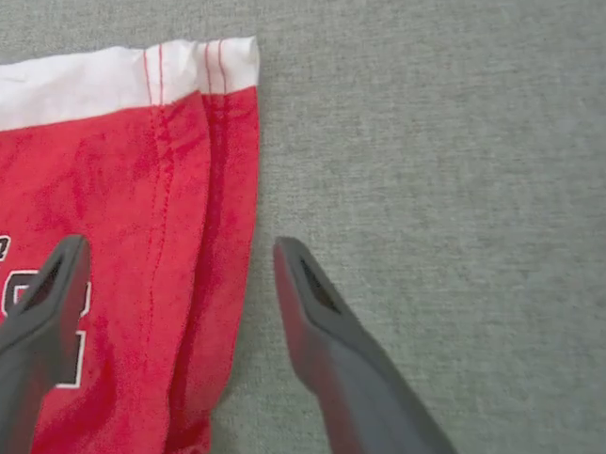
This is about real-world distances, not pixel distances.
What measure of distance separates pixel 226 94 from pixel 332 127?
0.037 m

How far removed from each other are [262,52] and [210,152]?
0.050 metres

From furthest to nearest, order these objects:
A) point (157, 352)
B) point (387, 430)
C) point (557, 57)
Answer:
point (557, 57) > point (157, 352) > point (387, 430)

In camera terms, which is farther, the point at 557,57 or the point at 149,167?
the point at 557,57

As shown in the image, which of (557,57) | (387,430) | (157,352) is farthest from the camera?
(557,57)

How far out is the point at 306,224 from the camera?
0.151 m

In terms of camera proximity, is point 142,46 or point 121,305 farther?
point 142,46

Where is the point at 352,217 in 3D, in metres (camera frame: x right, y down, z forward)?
(0.014, -0.003, 0.151)

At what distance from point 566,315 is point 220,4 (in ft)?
0.507

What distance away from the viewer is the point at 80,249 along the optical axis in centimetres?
8.7

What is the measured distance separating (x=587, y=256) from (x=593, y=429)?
0.044 metres

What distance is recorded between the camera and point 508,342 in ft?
0.469

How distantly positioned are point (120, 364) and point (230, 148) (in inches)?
3.01

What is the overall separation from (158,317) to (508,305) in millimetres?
98

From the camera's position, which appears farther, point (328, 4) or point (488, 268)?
point (328, 4)

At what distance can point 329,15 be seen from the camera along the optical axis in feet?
0.572

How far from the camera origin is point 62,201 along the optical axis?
0.461 ft

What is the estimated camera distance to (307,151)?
15.7 cm

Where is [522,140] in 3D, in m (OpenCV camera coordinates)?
(0.065, -0.027, 0.157)

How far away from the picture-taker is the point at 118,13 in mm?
180

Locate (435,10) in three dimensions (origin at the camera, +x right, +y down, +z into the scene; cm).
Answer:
(4.6, -7.6, 17.3)

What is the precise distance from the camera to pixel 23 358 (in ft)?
0.215

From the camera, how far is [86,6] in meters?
0.183
